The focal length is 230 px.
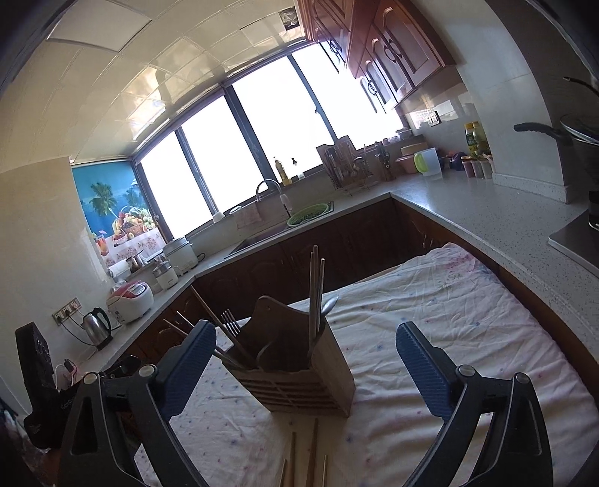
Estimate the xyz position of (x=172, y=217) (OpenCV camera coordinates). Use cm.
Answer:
(-144.1, -43.0, 219.6)

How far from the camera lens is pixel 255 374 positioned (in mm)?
267

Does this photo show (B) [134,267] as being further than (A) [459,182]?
Yes

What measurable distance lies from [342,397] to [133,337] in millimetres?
1144

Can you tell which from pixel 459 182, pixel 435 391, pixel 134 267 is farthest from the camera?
pixel 134 267

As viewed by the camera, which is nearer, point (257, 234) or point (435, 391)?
point (435, 391)

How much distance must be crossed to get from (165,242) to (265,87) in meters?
1.881

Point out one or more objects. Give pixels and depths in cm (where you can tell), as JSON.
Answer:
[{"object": "kitchen counter", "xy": [487, 217], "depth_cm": 44.1}, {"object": "kettle", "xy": [97, 326]}, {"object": "spoon", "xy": [330, 304], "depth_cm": 53.2}, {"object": "green colander", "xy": [309, 214]}, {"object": "fork", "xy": [230, 322], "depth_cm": 32.3}, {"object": "cloth-covered table", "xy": [468, 300], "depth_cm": 33.4}]

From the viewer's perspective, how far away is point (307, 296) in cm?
148.2

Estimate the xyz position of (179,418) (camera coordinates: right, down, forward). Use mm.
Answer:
(-268, 346, 352)

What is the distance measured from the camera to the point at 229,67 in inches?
57.31

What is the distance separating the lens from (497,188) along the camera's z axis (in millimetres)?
548

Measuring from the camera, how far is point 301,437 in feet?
0.831

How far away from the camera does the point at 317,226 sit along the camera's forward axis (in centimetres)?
131.1

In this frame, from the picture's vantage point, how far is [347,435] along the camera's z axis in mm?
232

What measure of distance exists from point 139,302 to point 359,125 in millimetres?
2076

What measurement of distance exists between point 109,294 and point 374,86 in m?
2.383

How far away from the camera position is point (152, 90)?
45.24 inches
